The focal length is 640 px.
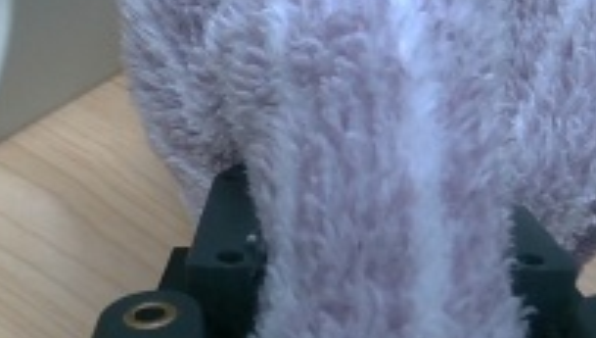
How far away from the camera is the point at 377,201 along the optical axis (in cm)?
7.3

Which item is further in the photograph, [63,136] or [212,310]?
[63,136]

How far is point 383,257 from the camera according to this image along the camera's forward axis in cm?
7.1

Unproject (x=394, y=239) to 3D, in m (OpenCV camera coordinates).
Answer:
(0.011, 0.008, 0.072)

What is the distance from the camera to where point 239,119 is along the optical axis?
8.8 cm

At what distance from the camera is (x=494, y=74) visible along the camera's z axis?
0.280 feet

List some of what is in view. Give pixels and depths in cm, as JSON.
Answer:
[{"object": "fuzzy sock", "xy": [400, 107], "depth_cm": 7.6}]

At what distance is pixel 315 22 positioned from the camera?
82 millimetres

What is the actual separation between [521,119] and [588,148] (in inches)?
0.49

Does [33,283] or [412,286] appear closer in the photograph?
[412,286]

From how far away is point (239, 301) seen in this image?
76 mm

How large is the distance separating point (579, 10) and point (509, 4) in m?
0.012

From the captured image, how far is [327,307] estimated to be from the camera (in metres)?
0.071

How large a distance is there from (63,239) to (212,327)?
3.31 inches

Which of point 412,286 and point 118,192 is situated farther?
point 118,192

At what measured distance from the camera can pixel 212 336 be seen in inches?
3.00

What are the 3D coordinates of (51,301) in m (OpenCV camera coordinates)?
(-0.053, 0.029, 0.137)

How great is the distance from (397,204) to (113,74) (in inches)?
5.20
